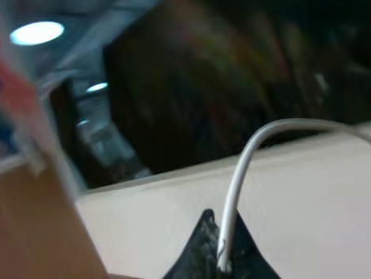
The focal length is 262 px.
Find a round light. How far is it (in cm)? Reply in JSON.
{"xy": [36, 32], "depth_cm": 105.1}
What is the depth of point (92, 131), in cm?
101.6
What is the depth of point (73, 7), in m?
0.939
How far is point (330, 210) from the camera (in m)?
0.535
